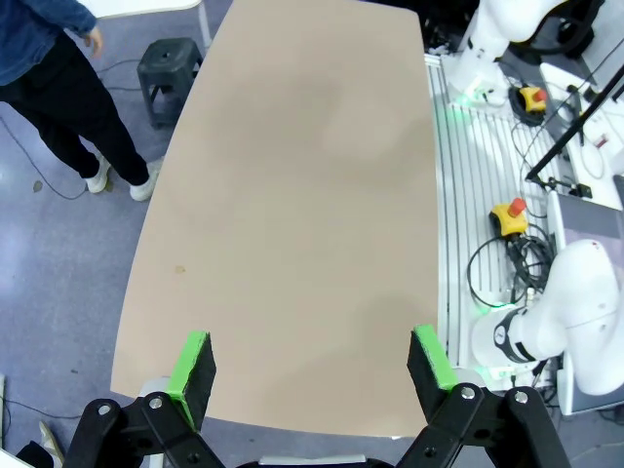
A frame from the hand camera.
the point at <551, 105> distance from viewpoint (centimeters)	101
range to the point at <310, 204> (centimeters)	70
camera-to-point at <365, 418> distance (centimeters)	57
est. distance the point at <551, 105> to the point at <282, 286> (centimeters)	115
